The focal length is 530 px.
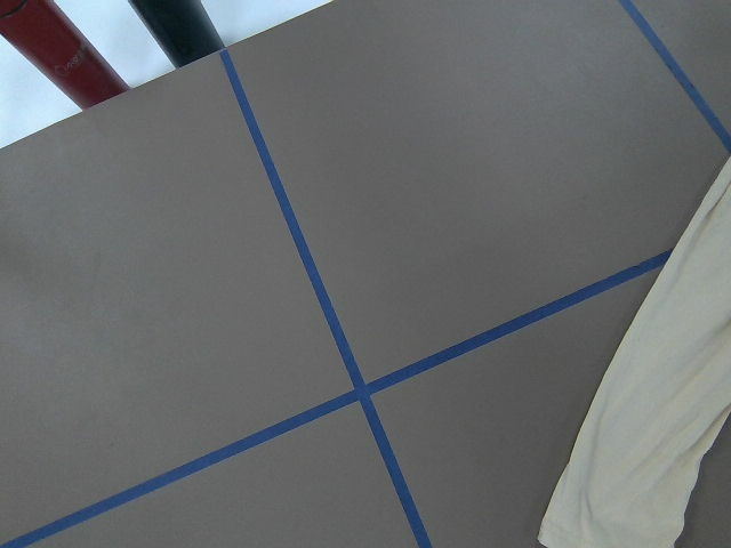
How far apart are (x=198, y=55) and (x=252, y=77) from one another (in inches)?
5.12

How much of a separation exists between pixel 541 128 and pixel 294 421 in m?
0.361

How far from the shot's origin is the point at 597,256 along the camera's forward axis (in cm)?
47.5

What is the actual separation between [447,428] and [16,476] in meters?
0.393

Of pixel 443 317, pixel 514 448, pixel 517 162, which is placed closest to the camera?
pixel 514 448

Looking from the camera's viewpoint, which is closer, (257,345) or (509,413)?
(509,413)

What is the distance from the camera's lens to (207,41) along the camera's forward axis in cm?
64.5

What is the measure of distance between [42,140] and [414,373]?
18.62 inches

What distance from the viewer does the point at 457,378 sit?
1.514 ft

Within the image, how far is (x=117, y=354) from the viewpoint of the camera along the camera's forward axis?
50.3 centimetres

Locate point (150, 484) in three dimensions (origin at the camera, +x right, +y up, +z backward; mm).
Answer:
(-190, -183, -467)

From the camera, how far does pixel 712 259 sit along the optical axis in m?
0.459

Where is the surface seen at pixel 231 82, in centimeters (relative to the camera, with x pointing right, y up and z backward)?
(-14.5, 20.9, -57.0)

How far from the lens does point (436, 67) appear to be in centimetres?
54.6

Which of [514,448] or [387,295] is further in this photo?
[387,295]

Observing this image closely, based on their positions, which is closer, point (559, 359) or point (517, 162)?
point (559, 359)

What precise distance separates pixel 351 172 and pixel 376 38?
6.20 inches

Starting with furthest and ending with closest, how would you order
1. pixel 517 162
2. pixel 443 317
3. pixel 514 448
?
pixel 517 162
pixel 443 317
pixel 514 448

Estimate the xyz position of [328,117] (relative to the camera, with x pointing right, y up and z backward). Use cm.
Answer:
(-3.9, 16.4, -54.5)

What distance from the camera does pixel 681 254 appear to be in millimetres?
459

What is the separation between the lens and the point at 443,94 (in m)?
0.537

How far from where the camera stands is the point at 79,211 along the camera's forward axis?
54.9 cm

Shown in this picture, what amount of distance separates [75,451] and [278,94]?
0.399m
